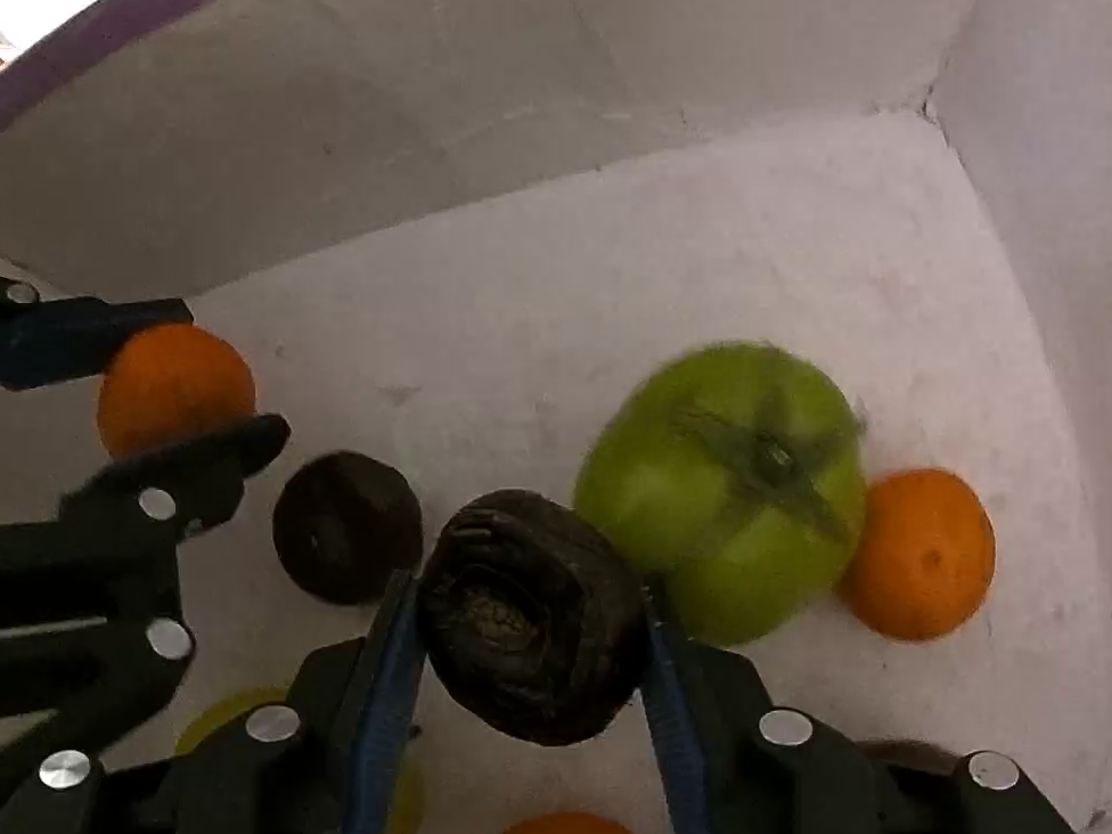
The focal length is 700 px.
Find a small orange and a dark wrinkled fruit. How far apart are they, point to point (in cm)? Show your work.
Small orange: pixel (921, 554), depth ≈ 14.2 cm
Dark wrinkled fruit: pixel (534, 615), depth ≈ 10.9 cm
Difference in the image plane ≈ 9.0 cm
Depth difference = 14.2 - 10.9 = 3.3 cm
Straight-line distance = √(difference in the image plane² + depth difference²) = √(9.0² + 3.3²) = 9.6 cm
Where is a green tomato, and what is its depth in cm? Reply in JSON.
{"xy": [720, 491], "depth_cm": 13.2}
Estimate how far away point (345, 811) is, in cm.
6.8
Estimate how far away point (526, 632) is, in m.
0.109
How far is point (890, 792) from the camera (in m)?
0.067
